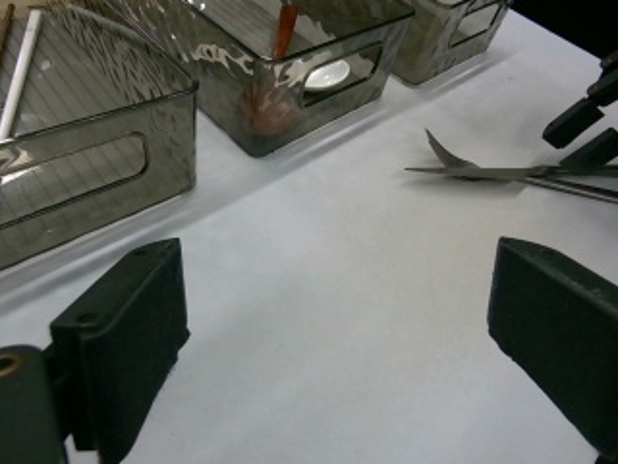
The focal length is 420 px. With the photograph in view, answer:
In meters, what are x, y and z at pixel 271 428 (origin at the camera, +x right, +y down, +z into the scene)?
(-0.017, 0.091, 0.194)

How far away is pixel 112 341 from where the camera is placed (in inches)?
2.55

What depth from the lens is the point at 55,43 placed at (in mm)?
332

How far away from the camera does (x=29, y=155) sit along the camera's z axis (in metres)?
0.179

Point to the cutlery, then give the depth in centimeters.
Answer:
[516, 174], 33.8 centimeters

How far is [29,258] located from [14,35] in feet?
0.725

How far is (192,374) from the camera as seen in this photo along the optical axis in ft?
0.664

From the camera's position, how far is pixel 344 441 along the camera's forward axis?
197mm

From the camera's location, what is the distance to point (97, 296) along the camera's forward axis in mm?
72

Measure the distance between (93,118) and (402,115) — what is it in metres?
0.257

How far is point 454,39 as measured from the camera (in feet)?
1.259

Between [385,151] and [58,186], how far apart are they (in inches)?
8.99

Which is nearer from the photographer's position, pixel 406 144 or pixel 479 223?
pixel 479 223

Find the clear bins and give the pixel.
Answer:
(72, 145)

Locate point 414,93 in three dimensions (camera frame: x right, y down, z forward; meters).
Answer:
(0.097, -0.128, 0.388)

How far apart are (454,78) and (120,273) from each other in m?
0.416

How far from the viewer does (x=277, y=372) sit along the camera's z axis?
211mm

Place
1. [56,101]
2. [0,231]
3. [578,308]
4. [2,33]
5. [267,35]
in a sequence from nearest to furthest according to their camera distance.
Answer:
[578,308] < [0,231] < [56,101] < [2,33] < [267,35]

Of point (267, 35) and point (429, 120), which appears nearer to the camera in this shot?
point (429, 120)
